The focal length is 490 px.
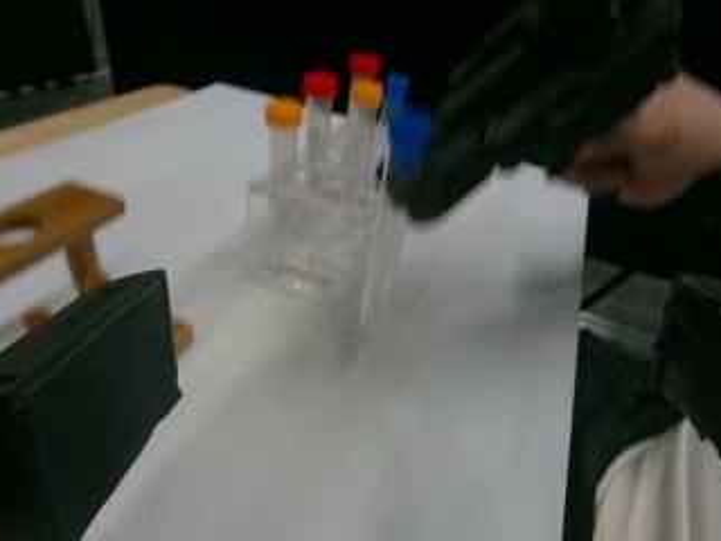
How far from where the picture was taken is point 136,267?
0.337 meters

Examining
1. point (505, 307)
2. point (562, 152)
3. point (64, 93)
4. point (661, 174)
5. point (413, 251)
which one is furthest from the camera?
point (64, 93)

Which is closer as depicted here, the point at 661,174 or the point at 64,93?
the point at 661,174

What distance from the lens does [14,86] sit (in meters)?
2.095

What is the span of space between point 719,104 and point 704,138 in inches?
0.80

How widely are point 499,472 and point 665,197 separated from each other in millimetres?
174

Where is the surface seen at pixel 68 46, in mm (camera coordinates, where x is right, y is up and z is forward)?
(-1335, 1027, 2244)

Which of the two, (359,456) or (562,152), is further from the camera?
(359,456)

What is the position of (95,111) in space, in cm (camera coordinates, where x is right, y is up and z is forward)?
(-32.1, 19.3, 59.6)

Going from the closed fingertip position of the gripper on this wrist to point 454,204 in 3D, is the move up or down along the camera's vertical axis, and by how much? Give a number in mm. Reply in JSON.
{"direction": "up", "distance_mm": 35}

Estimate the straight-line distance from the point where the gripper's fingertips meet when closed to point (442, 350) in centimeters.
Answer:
19.9

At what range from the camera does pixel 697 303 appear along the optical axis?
3.00 inches

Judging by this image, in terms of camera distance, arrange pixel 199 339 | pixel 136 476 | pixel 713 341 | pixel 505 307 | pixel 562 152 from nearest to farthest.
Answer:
pixel 713 341
pixel 562 152
pixel 136 476
pixel 199 339
pixel 505 307

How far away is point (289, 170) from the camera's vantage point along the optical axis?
0.977 ft

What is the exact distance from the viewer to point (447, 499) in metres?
0.225

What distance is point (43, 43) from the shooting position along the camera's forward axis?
2.138m

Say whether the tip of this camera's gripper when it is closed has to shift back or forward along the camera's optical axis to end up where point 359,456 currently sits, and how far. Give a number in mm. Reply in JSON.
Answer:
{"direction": "forward", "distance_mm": 124}

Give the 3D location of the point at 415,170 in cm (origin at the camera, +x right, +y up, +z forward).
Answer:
(2.2, 4.0, 19.6)

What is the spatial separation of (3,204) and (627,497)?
18.71 inches

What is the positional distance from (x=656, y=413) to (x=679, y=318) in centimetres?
32.0

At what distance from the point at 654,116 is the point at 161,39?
1.449 metres

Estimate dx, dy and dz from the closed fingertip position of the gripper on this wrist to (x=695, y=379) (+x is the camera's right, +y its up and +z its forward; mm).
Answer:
(42, -10, -37)

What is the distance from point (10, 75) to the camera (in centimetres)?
205.9

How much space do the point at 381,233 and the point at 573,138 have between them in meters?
0.089

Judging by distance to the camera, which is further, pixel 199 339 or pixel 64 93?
pixel 64 93

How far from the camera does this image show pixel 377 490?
0.739 feet

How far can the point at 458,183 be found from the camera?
0.199 metres
